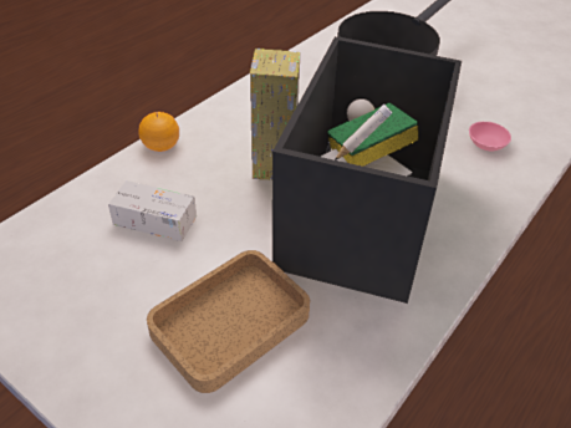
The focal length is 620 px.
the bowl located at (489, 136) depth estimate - 112.4 cm
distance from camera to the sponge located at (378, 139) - 84.4 cm
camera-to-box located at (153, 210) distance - 91.3 cm
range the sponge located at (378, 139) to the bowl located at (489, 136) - 37.9 cm
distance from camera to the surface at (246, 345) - 80.4 cm
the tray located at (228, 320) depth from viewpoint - 83.0 cm
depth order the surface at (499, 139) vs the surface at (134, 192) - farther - The surface at (499, 139)
